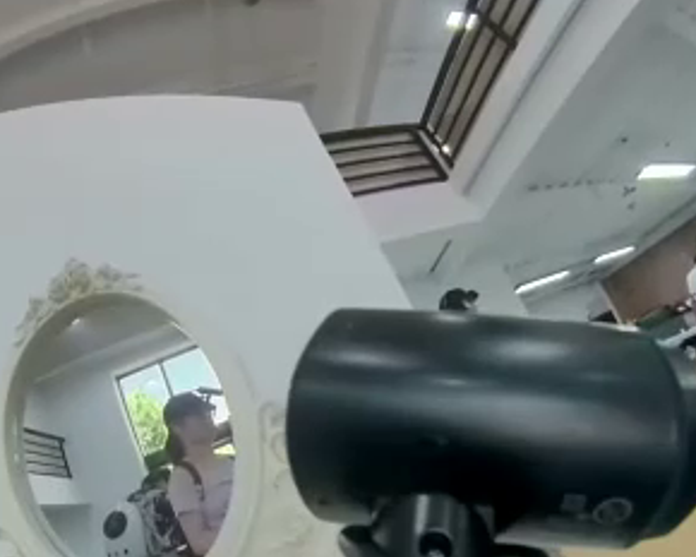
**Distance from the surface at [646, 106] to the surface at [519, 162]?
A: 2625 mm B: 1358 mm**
B

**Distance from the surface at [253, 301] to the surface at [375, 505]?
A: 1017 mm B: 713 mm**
B

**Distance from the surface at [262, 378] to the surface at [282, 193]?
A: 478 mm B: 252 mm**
A

